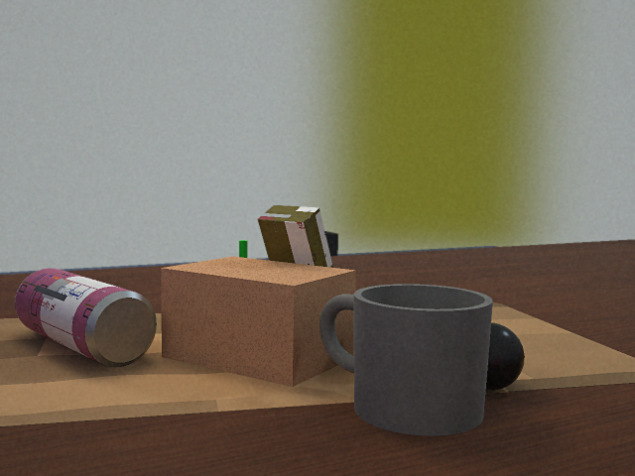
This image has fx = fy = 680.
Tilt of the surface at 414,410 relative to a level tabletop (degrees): 88
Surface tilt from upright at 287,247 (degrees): 25
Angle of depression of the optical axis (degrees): 6
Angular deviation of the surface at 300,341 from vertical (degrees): 0
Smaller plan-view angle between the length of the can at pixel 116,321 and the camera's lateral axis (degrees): 46
